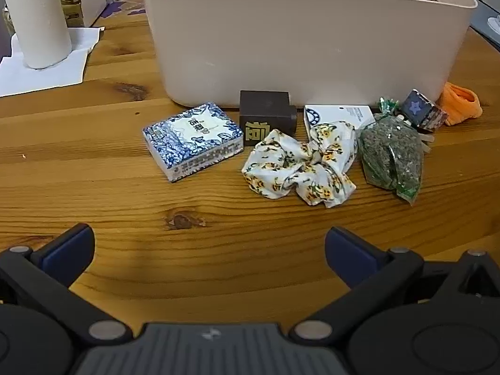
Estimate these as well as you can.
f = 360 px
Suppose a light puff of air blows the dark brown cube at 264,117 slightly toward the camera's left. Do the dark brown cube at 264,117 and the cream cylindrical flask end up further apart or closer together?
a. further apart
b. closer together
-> b
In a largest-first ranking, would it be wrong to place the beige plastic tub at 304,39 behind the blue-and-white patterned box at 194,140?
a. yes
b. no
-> a
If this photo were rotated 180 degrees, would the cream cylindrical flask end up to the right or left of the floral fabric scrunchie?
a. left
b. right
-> b
